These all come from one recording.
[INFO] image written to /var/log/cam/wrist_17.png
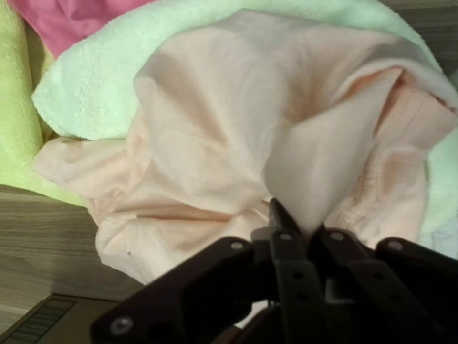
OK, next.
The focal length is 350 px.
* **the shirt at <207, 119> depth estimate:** 0.202 meters
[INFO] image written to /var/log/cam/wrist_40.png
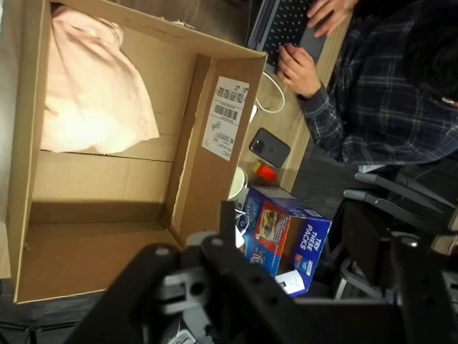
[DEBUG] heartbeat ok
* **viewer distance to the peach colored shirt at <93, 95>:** 0.695 meters
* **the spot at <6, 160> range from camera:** 0.708 meters
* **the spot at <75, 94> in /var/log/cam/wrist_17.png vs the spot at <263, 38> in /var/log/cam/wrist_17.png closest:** the spot at <263, 38> in /var/log/cam/wrist_17.png
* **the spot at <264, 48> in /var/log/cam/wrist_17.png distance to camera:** 0.185 meters
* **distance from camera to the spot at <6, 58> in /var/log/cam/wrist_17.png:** 0.297 meters
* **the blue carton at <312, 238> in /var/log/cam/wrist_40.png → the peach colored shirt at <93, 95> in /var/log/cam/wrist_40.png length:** 0.708 meters
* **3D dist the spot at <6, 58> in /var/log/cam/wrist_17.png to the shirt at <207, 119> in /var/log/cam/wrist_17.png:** 0.211 meters
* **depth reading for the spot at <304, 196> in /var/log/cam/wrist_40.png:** 2.578 meters
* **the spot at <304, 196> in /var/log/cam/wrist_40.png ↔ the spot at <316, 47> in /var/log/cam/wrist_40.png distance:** 1.667 meters
